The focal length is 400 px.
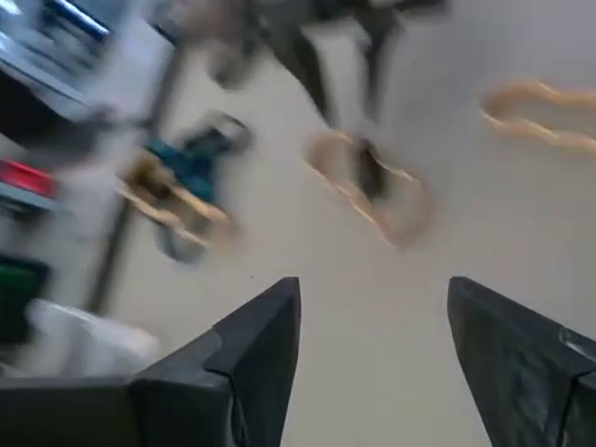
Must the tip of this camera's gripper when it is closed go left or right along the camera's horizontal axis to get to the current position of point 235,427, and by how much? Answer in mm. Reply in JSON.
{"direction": "left", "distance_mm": 30}

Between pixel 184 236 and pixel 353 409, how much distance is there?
0.293 m

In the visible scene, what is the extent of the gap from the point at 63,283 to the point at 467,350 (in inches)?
108.94

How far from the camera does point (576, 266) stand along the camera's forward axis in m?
0.249

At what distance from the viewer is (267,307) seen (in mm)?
86

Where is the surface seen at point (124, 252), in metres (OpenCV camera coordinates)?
(-0.239, 0.041, 0.583)

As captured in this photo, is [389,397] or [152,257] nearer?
[389,397]

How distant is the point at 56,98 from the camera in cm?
319.6

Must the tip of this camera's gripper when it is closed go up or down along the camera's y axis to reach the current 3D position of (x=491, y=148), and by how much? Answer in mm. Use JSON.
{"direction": "up", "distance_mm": 81}

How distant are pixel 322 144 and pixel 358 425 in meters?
0.268

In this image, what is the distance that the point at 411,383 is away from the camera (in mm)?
291

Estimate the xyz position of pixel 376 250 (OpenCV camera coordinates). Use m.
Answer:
(0.069, 0.023, 0.345)

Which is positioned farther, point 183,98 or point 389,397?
point 183,98

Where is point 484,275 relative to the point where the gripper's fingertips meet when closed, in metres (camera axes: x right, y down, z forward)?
(0.117, 0.018, 0.176)

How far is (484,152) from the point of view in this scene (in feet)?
1.030

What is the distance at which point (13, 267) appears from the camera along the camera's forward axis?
2485 mm

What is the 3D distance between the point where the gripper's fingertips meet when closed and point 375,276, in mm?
236

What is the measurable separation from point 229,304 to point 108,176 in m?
2.415

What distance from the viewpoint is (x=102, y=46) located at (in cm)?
329.3

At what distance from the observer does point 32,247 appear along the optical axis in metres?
2.867

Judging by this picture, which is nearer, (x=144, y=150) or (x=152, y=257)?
(x=152, y=257)

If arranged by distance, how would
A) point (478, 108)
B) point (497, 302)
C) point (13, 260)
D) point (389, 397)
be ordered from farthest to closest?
point (13, 260) > point (478, 108) > point (389, 397) > point (497, 302)

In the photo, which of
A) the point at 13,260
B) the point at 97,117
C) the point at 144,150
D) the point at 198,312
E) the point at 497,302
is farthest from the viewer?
the point at 97,117

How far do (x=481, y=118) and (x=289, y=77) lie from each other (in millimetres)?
253

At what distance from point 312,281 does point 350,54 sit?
0.843 feet

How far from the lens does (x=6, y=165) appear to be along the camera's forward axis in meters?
2.765

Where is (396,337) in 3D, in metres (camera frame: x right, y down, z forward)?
(0.078, 0.089, 0.310)
